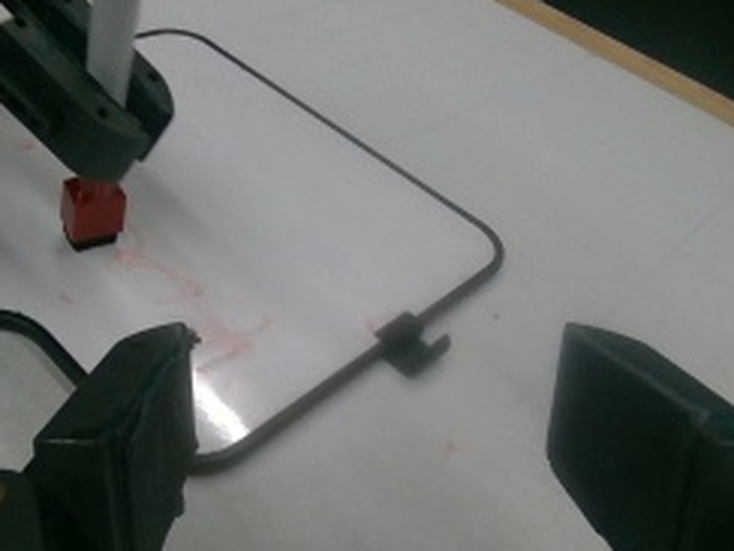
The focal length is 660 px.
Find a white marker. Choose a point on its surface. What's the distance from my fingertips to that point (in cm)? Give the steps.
Where the fingertips would meet: pixel (372, 390), depth ≈ 11.2 cm
White marker: pixel (121, 49), depth ≈ 15.2 cm
Forward = object depth - fingertip depth = 15.2 - 11.2 = 4.0 cm
Right of the fingertips ≈ -5.5 cm
Down from the fingertips ≈ -7.7 cm
Straight-line distance = √(forward² + right² + down²) = √(4.0² + (-5.5)² + (-7.7)²) = 10.3 cm
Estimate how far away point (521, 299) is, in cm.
23.9
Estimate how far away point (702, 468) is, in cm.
7.2
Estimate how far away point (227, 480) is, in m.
0.169
